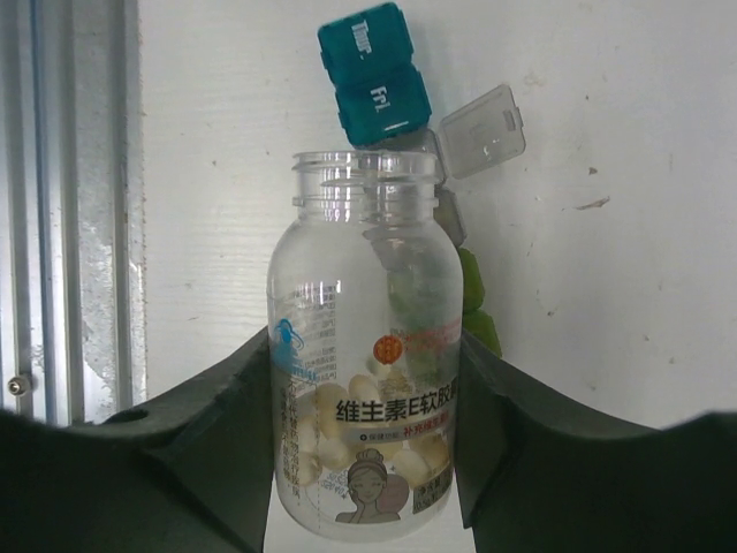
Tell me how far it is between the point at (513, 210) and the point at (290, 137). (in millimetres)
Around 118 mm, point to point.
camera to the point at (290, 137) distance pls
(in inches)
Somewhere near 9.0 in.
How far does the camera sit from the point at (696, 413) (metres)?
I'd say 0.216 m.
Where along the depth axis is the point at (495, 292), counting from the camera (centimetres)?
About 22.2 cm.
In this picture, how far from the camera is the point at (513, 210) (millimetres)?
It's roughly 220 mm from the lens.
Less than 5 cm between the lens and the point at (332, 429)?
No
